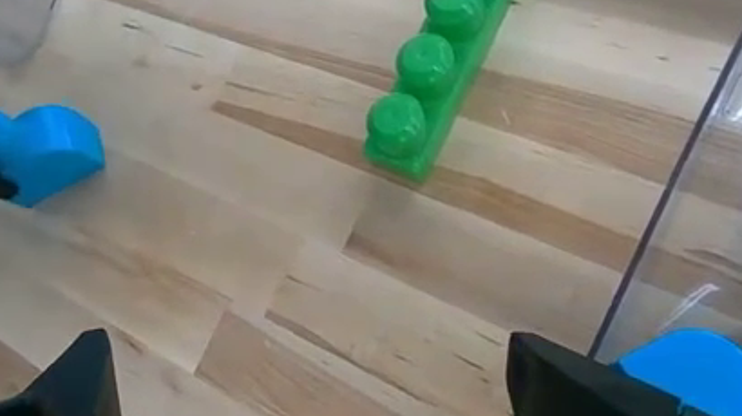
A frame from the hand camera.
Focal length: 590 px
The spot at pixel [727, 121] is 0.000 meters above the table.
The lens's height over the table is 0.278 meters.
